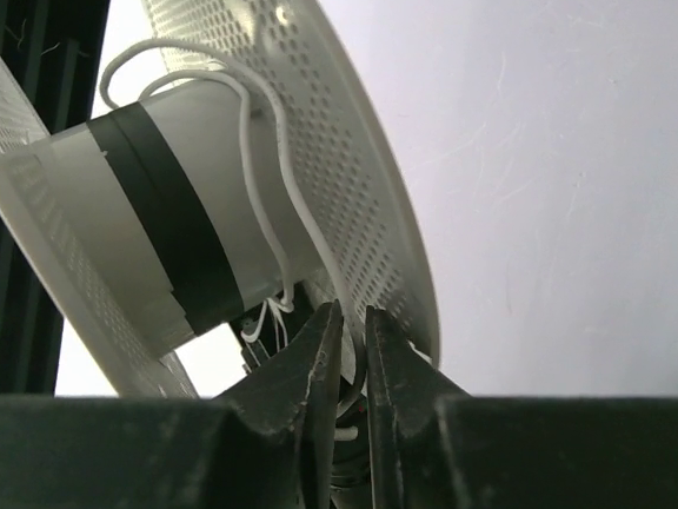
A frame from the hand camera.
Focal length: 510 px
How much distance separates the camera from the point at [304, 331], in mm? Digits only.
119
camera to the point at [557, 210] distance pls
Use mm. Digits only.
637
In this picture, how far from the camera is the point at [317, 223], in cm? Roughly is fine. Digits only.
15
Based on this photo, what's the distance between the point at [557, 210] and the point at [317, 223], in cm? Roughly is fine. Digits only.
57
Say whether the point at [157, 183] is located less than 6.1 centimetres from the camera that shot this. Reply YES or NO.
NO.
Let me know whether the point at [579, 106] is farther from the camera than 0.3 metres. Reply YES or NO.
YES.
